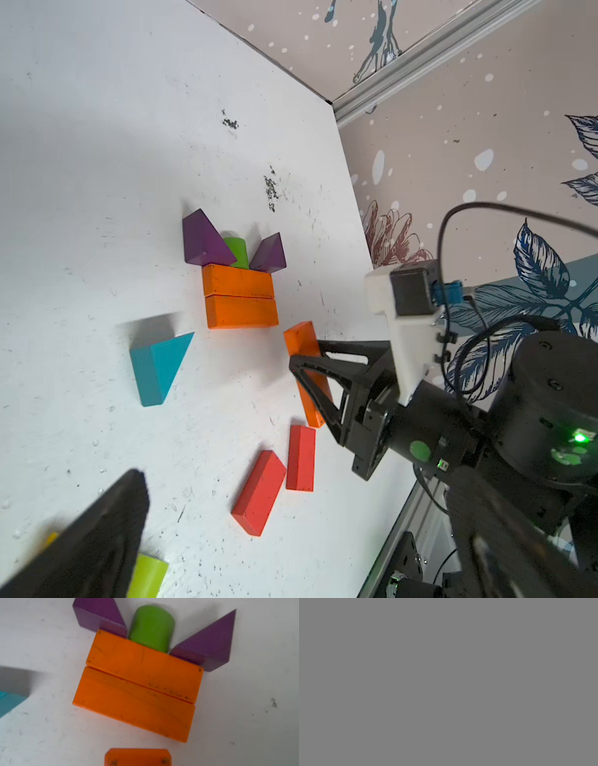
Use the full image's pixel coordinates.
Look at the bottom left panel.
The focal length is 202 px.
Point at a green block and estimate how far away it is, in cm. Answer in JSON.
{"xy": [151, 625], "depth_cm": 16.0}
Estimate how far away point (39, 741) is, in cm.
15.5
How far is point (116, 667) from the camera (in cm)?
15.4
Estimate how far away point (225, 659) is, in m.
0.148
